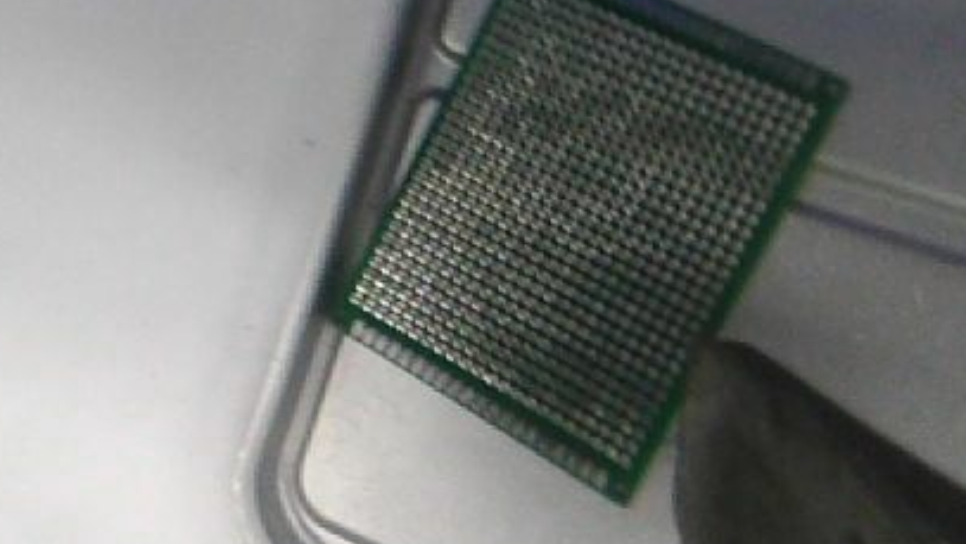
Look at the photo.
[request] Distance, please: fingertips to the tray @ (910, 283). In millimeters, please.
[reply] 113 millimetres.
